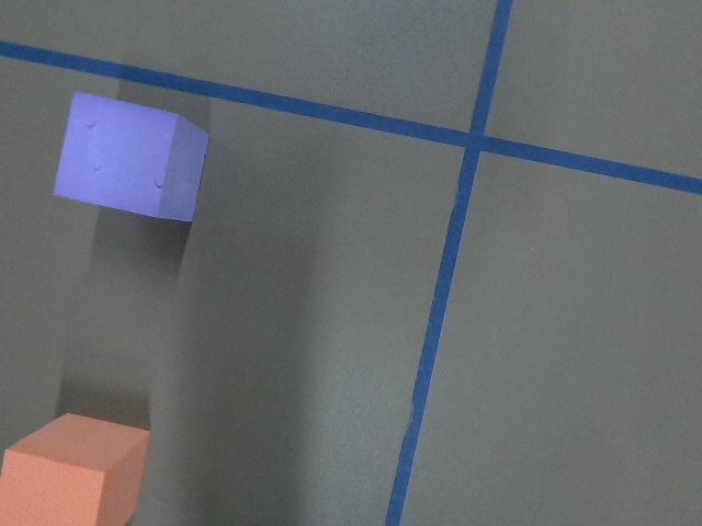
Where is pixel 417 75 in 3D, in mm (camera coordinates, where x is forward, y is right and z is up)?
(340, 44, 125)

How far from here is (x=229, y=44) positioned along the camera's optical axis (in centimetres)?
34.2

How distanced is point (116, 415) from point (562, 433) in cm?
31.0

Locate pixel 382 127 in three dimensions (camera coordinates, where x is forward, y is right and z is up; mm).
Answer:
(343, 21, 91)

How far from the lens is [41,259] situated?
35.0 cm

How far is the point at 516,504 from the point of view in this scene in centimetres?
35.2

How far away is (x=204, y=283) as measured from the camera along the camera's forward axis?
1.146ft

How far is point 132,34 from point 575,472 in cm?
42.8

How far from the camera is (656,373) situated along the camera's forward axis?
1.136 ft

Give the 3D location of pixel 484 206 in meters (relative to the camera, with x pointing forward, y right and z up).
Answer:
(0.344, 0.090, 0.037)

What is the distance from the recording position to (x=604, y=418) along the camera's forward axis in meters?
0.348

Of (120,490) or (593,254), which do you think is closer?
(120,490)

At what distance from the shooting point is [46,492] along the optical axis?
292 millimetres

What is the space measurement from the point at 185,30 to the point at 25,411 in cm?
28.8

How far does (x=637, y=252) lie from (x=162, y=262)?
32.5cm

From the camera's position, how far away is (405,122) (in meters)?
0.342

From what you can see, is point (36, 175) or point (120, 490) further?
point (36, 175)

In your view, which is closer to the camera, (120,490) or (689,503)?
(120,490)

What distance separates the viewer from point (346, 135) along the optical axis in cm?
34.3

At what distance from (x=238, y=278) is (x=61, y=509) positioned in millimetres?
169

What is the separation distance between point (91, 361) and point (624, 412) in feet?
1.218
